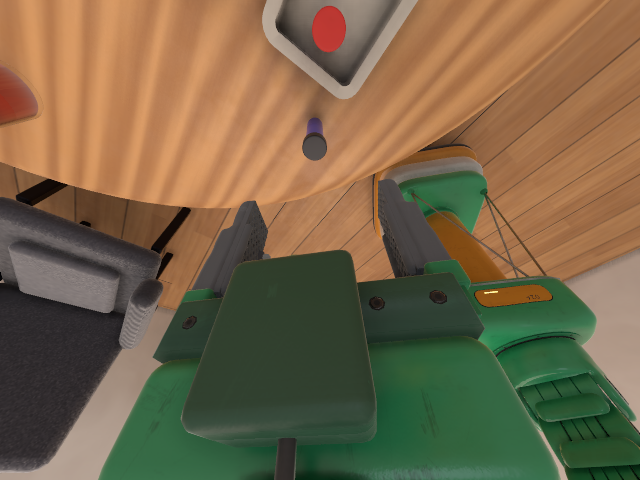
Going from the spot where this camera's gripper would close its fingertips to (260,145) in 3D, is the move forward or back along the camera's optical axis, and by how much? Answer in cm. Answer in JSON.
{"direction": "forward", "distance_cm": 17.9}

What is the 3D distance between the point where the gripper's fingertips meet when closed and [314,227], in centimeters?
123.2

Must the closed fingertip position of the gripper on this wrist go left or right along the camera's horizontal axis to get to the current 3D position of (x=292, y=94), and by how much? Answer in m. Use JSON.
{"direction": "left", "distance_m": 0.035}

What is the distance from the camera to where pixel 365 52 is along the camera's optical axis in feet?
0.84

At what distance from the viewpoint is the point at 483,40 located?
0.26 m

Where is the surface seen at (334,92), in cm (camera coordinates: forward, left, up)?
(26.4, -1.7, 17.4)

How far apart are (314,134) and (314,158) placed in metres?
0.03

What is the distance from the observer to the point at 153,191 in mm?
384

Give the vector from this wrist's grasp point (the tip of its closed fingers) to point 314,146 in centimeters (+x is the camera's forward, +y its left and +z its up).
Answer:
(9.4, 0.5, 8.2)

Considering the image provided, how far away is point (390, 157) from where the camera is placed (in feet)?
1.16

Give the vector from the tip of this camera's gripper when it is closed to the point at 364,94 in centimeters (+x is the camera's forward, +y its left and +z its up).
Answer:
(13.8, -5.9, 16.9)

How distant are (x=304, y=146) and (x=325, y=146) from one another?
0.02 meters

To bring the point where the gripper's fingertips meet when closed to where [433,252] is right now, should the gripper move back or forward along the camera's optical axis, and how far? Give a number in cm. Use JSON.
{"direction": "back", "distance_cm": 6.6}

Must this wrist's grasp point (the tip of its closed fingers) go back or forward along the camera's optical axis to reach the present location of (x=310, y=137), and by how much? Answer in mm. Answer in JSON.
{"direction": "forward", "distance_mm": 87}

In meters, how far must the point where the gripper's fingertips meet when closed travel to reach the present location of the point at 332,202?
1.13

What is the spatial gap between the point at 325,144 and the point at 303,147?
25 mm

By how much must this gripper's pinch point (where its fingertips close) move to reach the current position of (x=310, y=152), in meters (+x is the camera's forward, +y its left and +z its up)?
(0.098, 0.010, 0.077)

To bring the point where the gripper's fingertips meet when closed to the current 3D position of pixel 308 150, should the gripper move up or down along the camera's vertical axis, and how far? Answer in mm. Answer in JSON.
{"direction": "up", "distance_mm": 78}

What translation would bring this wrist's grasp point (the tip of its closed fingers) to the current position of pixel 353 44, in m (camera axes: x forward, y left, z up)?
(0.103, -0.040, 0.204)

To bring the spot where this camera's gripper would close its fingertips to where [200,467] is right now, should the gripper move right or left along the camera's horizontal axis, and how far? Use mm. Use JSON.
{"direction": "left", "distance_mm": 23}
